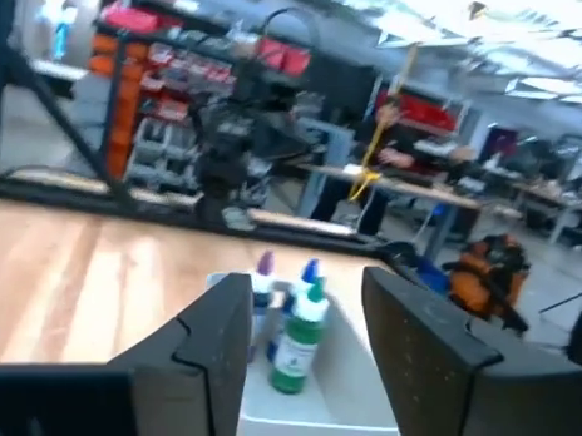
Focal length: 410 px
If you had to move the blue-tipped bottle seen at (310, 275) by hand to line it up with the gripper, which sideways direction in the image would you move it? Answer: left
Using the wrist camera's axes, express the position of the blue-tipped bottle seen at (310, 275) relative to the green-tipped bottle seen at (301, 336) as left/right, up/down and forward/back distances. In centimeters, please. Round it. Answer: right: 1 centimeter / up: 5 centimeters / forward: 3 centimeters
